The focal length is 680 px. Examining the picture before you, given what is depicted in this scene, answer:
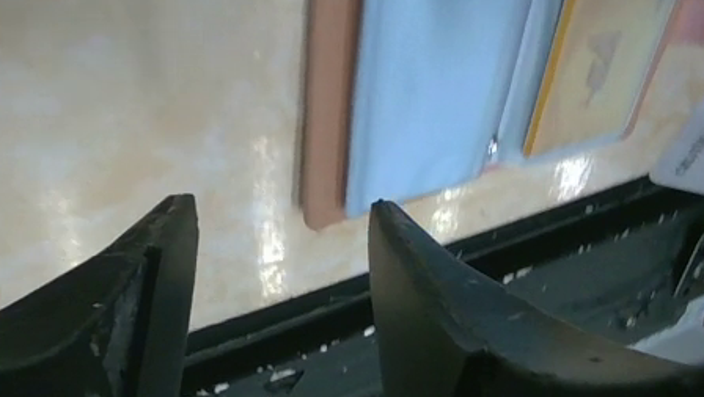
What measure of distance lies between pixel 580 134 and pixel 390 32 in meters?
0.128

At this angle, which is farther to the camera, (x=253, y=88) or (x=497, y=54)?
(x=497, y=54)

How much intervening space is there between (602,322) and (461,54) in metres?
0.258

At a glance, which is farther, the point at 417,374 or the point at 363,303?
the point at 363,303

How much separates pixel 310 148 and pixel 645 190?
0.703ft

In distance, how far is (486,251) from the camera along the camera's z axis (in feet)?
1.090

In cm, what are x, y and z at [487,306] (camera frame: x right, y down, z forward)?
(1.7, 1.4, 9.1)

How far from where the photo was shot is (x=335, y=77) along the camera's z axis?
216 mm

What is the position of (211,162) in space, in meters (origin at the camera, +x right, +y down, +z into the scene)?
(-0.046, -0.012, 0.216)

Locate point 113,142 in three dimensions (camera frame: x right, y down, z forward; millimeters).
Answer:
(-70, -16, 193)

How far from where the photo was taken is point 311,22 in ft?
0.656

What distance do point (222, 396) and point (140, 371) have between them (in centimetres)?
21.0

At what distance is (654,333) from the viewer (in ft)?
1.542

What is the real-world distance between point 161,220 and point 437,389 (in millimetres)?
62

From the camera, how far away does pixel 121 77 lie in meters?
0.181

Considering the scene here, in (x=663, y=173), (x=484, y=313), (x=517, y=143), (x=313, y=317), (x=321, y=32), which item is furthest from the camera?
(x=313, y=317)

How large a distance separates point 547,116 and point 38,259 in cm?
19.6

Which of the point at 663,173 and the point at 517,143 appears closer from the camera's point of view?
the point at 663,173

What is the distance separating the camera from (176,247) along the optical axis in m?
0.126

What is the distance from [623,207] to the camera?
1.209ft

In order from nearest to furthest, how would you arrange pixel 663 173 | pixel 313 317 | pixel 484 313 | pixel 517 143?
pixel 484 313 < pixel 663 173 < pixel 517 143 < pixel 313 317

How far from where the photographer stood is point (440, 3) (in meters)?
0.210

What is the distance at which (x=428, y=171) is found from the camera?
25.6cm
